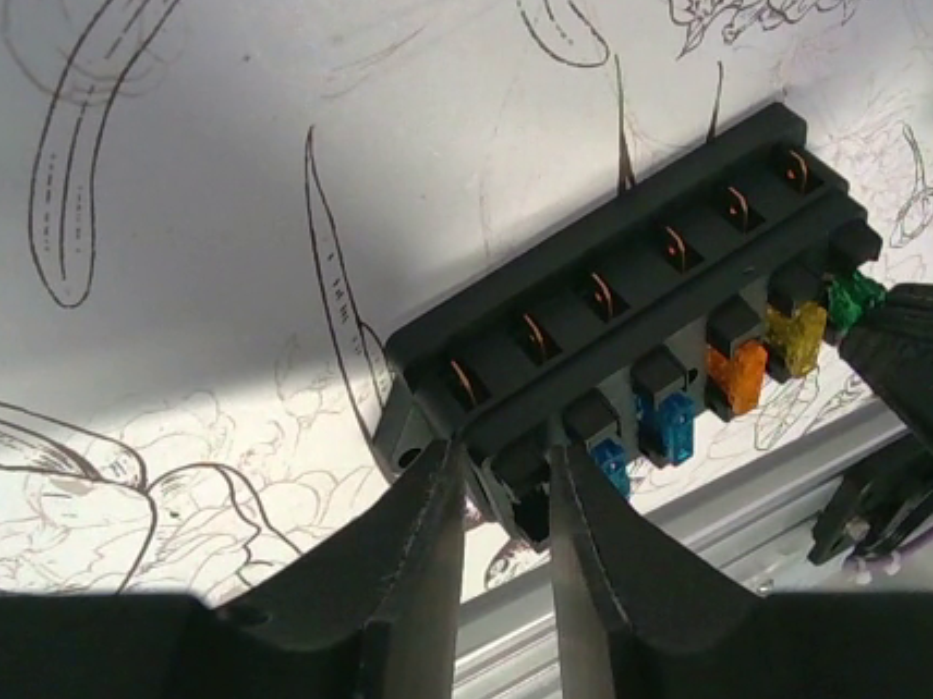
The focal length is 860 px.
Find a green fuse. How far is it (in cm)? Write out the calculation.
Position in the image: (853, 297)
Opposite edges: (829, 314), (871, 279)
Size in the image = sqrt((871 - 829)**2 + (314 - 279)**2) = 55 px
Actual size ~ 1.0 cm
Depth = focal length * actual size / size in the image = 860 * 1.0 / 55 = 15.6 cm
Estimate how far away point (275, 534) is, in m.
0.173
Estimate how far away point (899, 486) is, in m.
0.387
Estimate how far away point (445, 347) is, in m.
0.153
